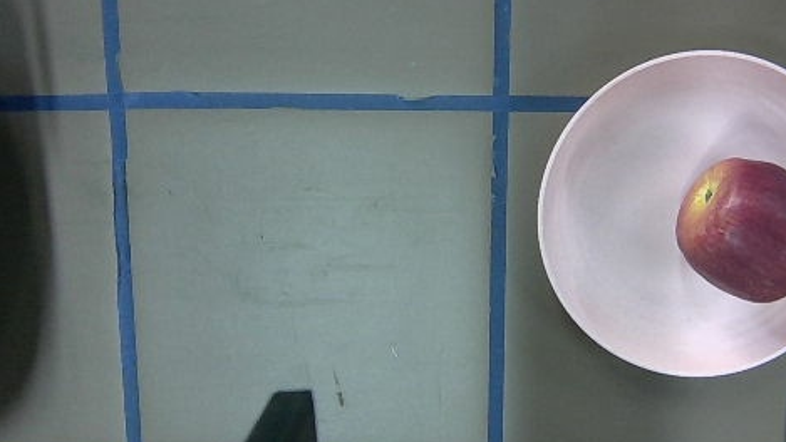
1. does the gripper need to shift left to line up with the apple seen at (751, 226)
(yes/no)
No.
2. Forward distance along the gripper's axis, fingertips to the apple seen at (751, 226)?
Roughly 26 centimetres.
